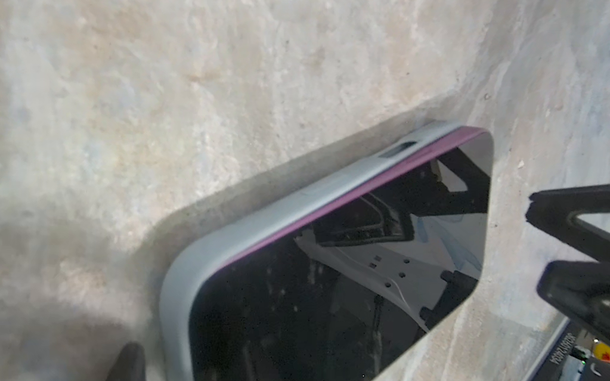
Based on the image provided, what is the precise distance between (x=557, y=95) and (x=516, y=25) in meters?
0.09

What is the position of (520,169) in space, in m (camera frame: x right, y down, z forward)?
(0.122, -0.015, 0.283)

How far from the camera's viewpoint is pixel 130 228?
0.09m

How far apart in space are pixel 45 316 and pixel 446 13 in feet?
0.57

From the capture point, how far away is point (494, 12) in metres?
0.21

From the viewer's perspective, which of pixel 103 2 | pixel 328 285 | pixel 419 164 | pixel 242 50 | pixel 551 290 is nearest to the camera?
pixel 103 2

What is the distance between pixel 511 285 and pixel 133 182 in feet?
0.96

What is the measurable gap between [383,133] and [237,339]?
0.294 ft

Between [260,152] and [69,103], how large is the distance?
5.5 cm

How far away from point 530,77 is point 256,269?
0.22 metres

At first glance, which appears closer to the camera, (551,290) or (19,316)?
(19,316)

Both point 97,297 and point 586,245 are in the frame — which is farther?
point 586,245

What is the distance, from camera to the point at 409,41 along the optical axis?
158 millimetres

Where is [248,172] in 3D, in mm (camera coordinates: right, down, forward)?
(-16, -5, 110)

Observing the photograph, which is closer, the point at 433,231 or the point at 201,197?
the point at 201,197

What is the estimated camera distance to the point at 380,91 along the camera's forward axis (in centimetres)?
15.1

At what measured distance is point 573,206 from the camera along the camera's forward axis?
204 mm

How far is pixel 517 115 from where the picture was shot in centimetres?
26.0

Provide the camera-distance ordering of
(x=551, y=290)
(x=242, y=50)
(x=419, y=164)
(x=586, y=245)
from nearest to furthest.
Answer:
1. (x=242, y=50)
2. (x=419, y=164)
3. (x=551, y=290)
4. (x=586, y=245)

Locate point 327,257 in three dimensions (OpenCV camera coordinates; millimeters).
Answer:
(5, 17, 123)

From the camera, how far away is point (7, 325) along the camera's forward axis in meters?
0.07

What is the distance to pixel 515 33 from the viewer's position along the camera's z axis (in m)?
0.23

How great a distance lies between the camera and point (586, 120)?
1.234 ft
